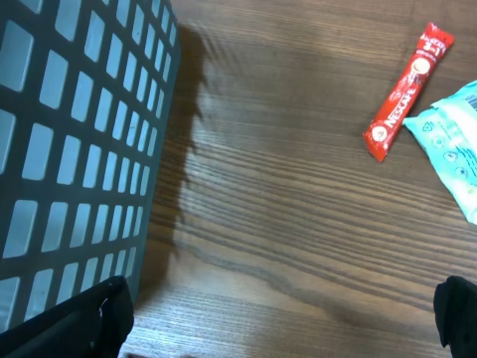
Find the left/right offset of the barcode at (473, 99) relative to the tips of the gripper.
Right: 17.5 cm.

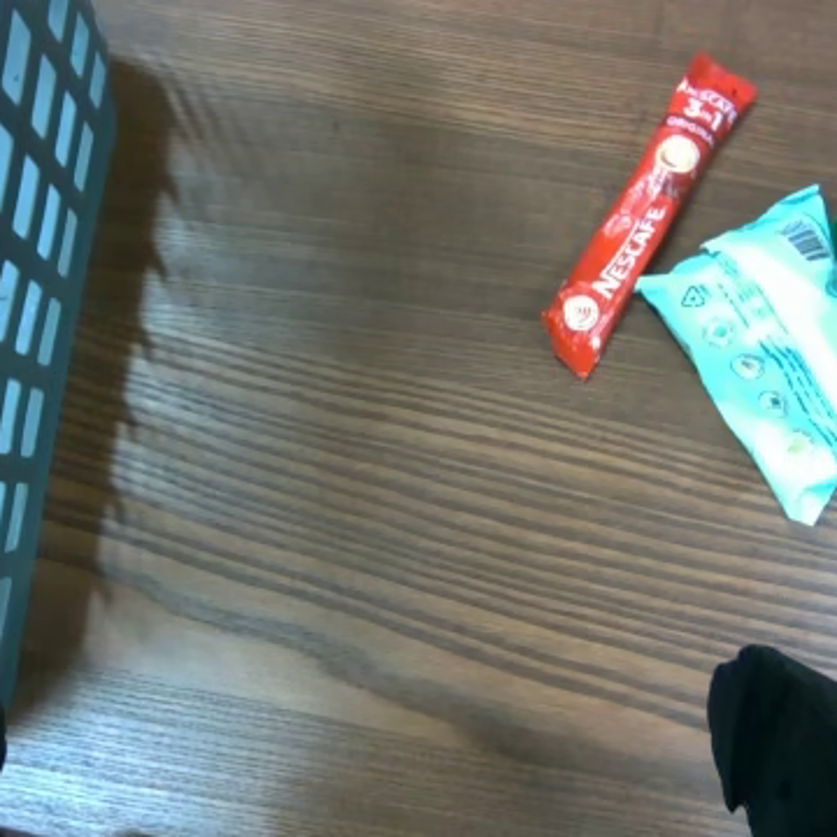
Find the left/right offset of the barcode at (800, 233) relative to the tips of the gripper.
Right: 17.5 cm.

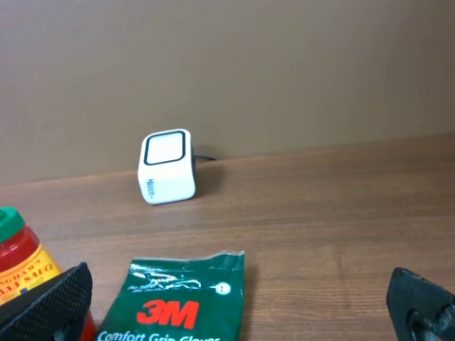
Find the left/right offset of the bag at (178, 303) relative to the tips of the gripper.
Left: 6.1 cm.

